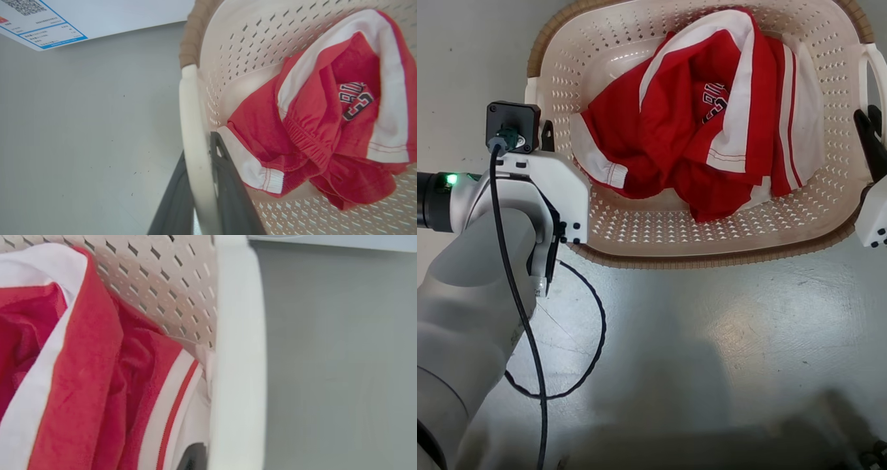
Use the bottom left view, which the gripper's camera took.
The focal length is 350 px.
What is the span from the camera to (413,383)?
18.8 cm

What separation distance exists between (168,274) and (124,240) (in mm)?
22

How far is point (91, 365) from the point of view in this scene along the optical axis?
146 mm

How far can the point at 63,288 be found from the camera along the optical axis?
165mm

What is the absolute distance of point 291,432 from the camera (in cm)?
19.6

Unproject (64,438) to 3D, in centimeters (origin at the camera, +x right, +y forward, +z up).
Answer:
(-5.8, 13.8, -3.6)

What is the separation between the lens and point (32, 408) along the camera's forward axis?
143 mm

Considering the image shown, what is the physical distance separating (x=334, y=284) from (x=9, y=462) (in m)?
0.20

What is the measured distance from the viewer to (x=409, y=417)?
0.602 ft

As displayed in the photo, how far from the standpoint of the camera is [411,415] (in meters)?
0.18

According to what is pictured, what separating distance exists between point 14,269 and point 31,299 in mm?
14

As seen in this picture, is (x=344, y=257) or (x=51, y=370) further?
(x=344, y=257)

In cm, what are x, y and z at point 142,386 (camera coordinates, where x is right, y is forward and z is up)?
(-3.1, 16.3, -1.7)

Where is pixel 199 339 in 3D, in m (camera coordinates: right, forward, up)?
(-0.005, 0.175, 0.006)

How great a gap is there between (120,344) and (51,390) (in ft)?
0.12

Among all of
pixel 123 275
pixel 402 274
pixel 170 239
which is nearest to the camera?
pixel 170 239

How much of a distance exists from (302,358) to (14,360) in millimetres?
162

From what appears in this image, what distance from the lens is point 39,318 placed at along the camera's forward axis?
0.587 ft

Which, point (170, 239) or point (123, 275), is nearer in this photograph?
point (170, 239)

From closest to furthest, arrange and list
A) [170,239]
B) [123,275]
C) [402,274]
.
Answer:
1. [170,239]
2. [123,275]
3. [402,274]

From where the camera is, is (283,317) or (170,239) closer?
(170,239)

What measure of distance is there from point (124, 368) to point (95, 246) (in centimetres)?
5.4

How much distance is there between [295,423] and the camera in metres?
0.20
